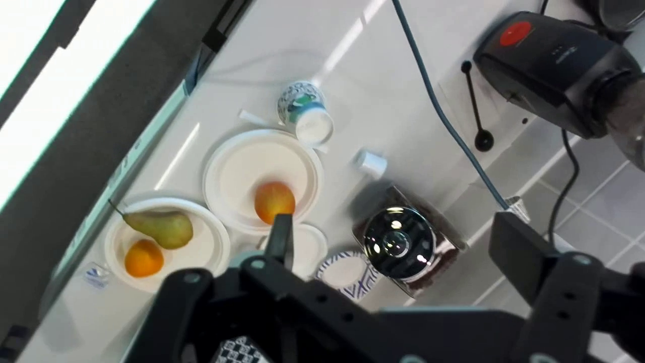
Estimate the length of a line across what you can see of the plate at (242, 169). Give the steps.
Physical size ≈ 22.7 cm
Edge pixels: (205, 201), (319, 159)
Size in pixels = √((319 - 205)² + (201 - 159)²) = 121 px
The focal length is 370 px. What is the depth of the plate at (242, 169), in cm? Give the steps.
Depth = focal length · physical size / size in pixels = 370 · 22.7 / 121 = 69.4 cm
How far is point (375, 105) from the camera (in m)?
0.694
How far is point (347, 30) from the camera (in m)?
0.614
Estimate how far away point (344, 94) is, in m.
0.668
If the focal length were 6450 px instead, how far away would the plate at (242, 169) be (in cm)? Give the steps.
Depth = focal length · physical size / size in pixels = 6450 · 22.7 / 121 = 1210.0 cm
